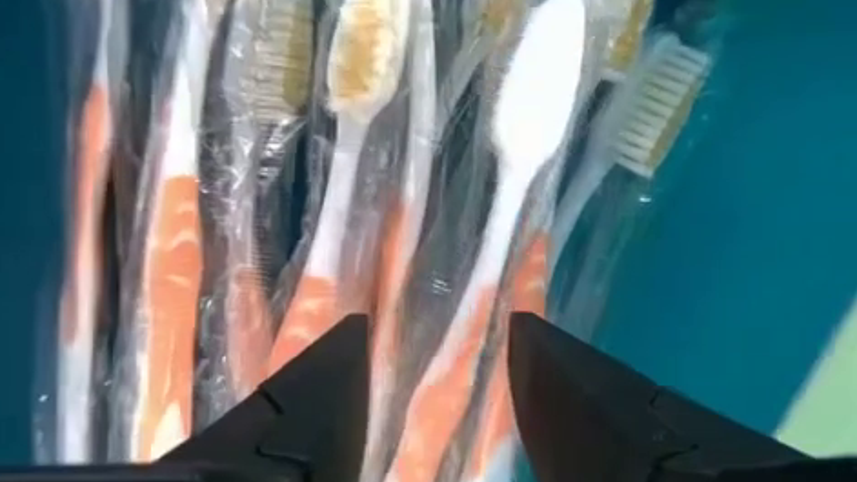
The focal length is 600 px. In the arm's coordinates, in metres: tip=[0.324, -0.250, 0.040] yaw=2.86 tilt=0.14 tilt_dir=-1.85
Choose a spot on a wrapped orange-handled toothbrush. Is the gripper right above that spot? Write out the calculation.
Wrapped orange-handled toothbrush: at (494, 248)
Going straight down, the gripper lands at: (448, 317)
Gap right in the image ≈ 0.009 m
Gap up in the image ≈ 0.015 m
Image right, in the arm's axes = (cos(yaw), sin(yaw)) = (cos(2.86), sin(2.86)) = (-0.961, 0.278)
Image up, in the arm's axes = (-sin(yaw), cos(yaw)) = (-0.278, -0.961)
Move = gap right × image right + gap up × image up = 0.009 × (-0.961, 0.278) + 0.015 × (-0.278, -0.961) = (-0.013, -0.012) m
Target = tip + move = (0.324, -0.250) + (-0.013, -0.012) = (0.311, -0.262) m
Length of the move = √((-0.013)² + (-0.012)²) = 0.018 m
Lined up (within 0.02 m)? 0.018 < 0.02, so yes
